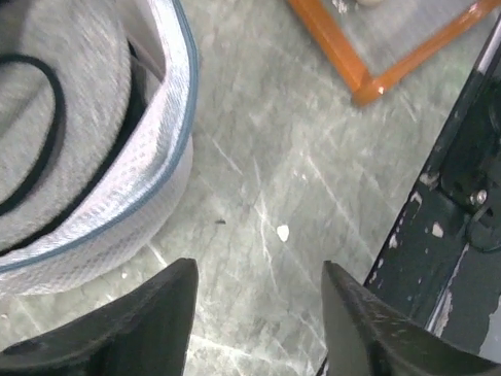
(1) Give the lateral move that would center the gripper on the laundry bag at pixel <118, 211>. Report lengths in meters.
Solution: Should be 0.046 m to the left.
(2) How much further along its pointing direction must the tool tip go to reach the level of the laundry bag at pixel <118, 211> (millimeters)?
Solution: Approximately 12 mm.
